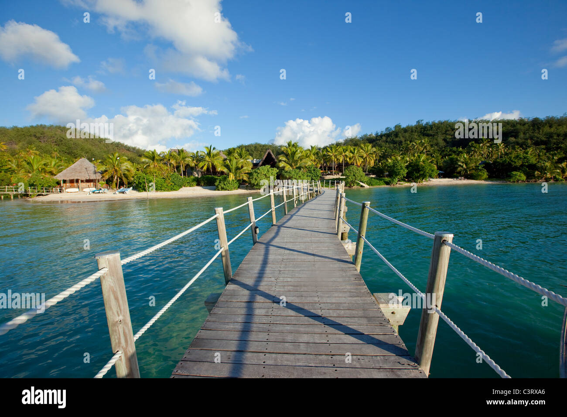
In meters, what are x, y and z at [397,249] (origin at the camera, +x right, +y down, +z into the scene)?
(4.76, 1.70, 10.84)

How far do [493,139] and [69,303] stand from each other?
86644mm

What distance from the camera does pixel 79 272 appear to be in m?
8.88

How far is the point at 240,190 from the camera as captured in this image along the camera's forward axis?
42844 millimetres

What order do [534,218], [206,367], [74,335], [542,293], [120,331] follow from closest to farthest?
[542,293] < [120,331] < [206,367] < [74,335] < [534,218]

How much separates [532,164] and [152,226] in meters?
69.2

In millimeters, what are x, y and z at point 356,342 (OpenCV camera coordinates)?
(728, 1329, 2584)

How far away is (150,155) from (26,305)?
4040 centimetres

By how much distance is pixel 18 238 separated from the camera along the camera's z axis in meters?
14.0

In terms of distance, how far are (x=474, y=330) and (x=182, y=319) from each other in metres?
6.31

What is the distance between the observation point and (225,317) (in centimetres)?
312

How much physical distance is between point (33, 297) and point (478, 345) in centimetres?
1074

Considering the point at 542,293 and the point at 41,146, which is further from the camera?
the point at 41,146

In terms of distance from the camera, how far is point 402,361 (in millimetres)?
2295

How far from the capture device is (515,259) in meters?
9.41

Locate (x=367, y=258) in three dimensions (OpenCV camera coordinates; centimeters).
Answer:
(314, 188, 980)

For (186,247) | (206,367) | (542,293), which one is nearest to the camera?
(542,293)

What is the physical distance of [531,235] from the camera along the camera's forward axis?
1261cm

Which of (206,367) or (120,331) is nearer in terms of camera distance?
(120,331)

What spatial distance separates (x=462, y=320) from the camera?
5.82 m

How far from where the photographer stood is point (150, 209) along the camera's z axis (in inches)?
992

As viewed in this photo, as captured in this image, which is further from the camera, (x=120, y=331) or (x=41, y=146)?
(x=41, y=146)
